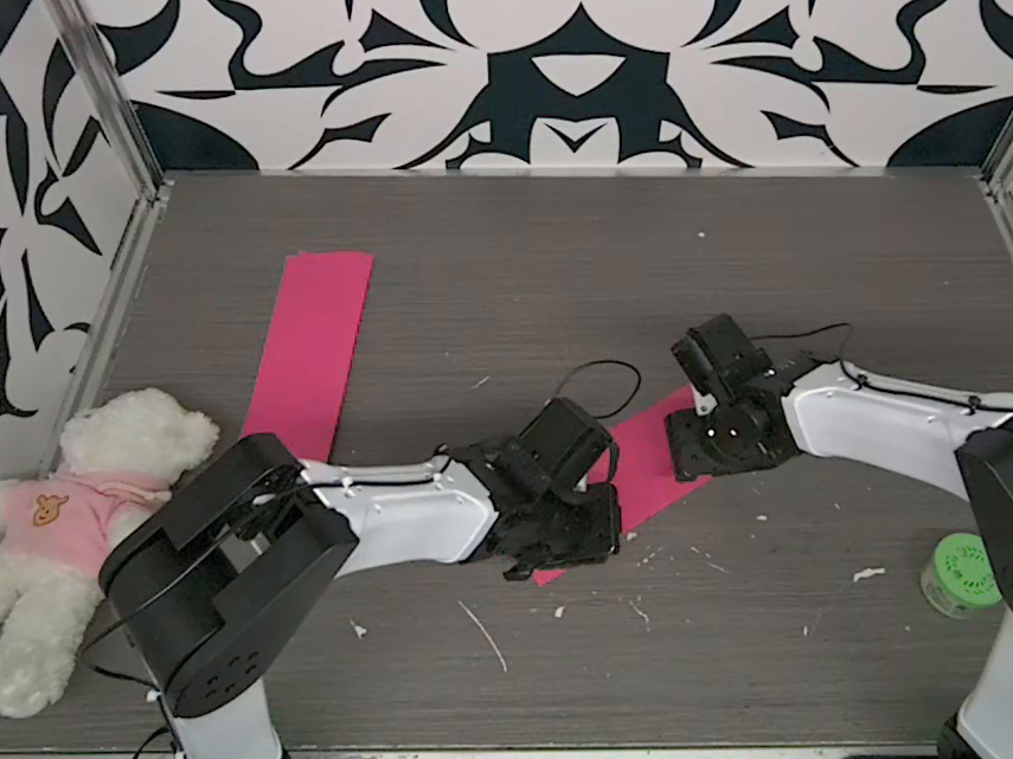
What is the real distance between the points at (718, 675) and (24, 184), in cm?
89.0
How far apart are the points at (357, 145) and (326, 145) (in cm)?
4.4
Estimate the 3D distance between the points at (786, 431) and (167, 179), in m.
0.936
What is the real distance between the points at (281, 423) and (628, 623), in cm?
42.2
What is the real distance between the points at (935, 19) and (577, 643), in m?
0.835
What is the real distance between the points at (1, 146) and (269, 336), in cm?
34.6
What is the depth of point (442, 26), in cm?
110.2
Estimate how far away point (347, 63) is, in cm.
113.1
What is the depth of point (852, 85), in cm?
116.5
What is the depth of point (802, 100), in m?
1.181
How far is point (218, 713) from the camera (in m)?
0.489
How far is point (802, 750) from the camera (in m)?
0.790
